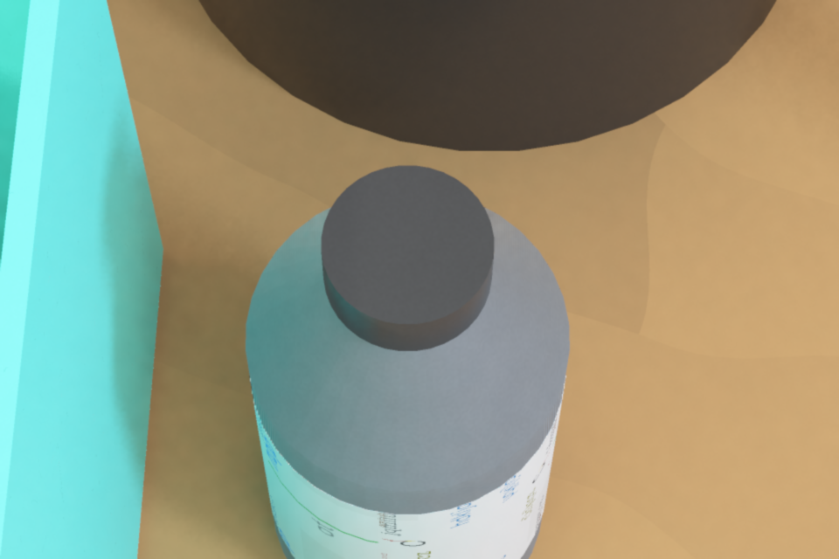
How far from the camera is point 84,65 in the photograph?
0.453 m

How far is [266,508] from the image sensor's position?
0.568m

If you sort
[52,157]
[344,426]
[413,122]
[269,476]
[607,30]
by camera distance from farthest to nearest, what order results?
[413,122] → [607,30] → [269,476] → [344,426] → [52,157]

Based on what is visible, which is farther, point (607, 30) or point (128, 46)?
point (128, 46)

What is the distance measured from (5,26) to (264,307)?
0.073 metres

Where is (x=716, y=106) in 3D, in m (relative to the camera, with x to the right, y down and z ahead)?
(0.072, -0.042, 0.607)

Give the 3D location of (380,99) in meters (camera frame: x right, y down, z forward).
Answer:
(-0.009, -0.042, 0.585)

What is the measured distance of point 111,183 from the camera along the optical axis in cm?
49.5

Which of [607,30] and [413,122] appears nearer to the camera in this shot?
[607,30]

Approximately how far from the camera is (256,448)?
22.57 inches

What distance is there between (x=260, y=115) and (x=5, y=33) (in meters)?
0.130

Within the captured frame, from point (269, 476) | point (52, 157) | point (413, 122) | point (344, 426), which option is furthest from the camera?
point (413, 122)

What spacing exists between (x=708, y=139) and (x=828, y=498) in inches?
3.66

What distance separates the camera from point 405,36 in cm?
55.0

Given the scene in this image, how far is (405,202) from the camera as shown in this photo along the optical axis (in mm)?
437

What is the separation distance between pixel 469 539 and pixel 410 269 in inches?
3.45

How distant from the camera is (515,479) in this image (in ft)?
1.585

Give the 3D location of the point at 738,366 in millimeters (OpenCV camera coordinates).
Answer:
(74, 20, 581)

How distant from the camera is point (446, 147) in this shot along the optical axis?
0.601m

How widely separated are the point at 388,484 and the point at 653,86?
163mm

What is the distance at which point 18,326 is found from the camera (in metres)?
0.400

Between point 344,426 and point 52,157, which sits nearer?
point 52,157

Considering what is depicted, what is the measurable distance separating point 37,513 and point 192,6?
0.737 feet
